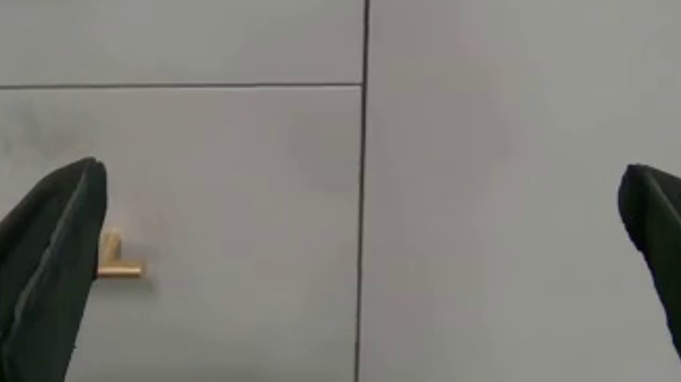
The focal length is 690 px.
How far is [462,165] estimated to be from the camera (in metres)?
0.356

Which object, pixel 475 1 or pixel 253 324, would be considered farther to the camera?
pixel 253 324

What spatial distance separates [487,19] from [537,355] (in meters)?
0.281

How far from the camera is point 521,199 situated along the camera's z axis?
0.372 metres

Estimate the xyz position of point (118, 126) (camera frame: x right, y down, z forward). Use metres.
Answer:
(-0.111, -0.032, 0.336)

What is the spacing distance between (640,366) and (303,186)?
29.9 centimetres

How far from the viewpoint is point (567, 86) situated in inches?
12.61

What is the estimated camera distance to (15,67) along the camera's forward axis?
12.29 inches

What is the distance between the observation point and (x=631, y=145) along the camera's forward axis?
0.346 metres

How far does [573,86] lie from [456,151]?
6.4 centimetres

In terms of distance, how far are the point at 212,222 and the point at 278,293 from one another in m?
0.074

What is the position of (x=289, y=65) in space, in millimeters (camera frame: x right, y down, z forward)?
(-24, -57, 311)

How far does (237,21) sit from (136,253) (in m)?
0.175

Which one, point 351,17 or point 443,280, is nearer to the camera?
point 351,17

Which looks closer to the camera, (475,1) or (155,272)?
(475,1)

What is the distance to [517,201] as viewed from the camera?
0.374 m

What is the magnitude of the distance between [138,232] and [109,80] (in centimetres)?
10.8

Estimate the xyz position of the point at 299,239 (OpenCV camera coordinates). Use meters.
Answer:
(-0.024, 0.028, 0.396)

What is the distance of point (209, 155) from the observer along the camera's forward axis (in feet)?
1.146

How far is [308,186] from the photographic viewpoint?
365mm

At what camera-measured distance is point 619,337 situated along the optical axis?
18.48 inches
